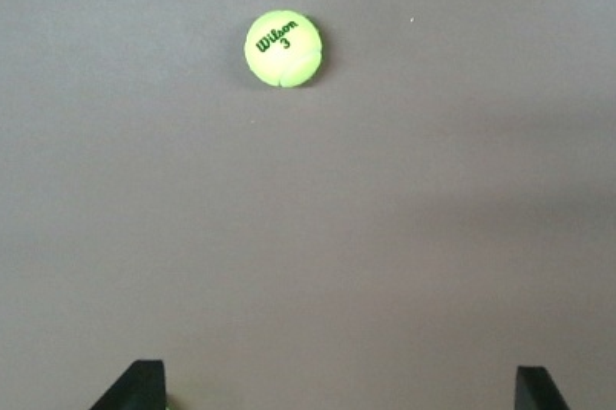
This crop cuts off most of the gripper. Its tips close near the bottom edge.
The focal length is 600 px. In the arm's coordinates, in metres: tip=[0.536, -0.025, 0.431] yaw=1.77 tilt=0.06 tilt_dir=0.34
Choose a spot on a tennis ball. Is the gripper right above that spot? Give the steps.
Tennis ball: pixel (284, 46)
Spot straight below the gripper: (364, 171)
Offset right in the picture: about -0.065 m
Offset up in the picture: about 0.120 m
Picture right, in the arm's axes = (cos(yaw), sin(yaw)) = (cos(1.77), sin(1.77)) = (-0.198, 0.980)
Picture up, in the arm's axes = (-sin(yaw), cos(yaw)) = (-0.980, -0.198)
Move = offset right * picture right + offset up * picture up = -0.065 * (-0.198, 0.980) + 0.120 * (-0.980, -0.198) = (-0.105, -0.087) m
Target = tip + move = (0.536, -0.025) + (-0.105, -0.087) = (0.431, -0.112) m
Length of the move = sqrt((-0.105)^2 + (-0.087)^2) = 0.136 m
Lined up (within 0.02 m)? 0.136 >= 0.02, so no
